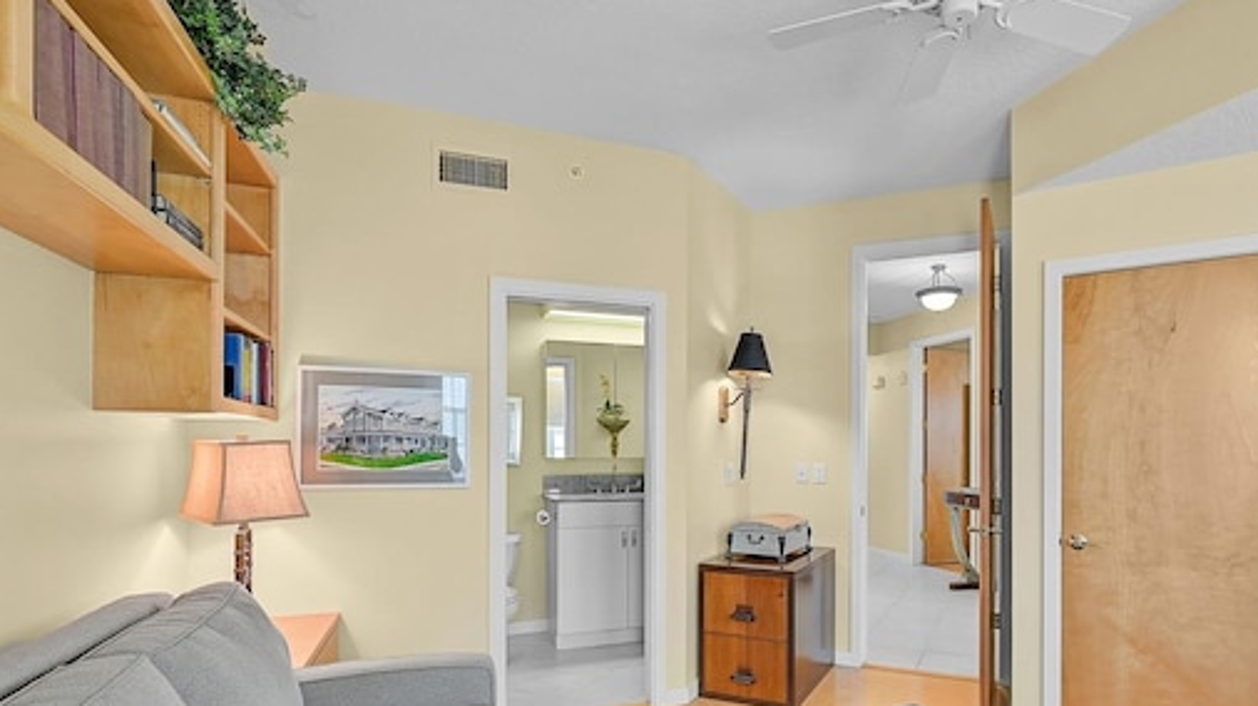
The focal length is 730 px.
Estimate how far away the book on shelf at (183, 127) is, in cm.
179.0
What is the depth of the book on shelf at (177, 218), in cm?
178.5
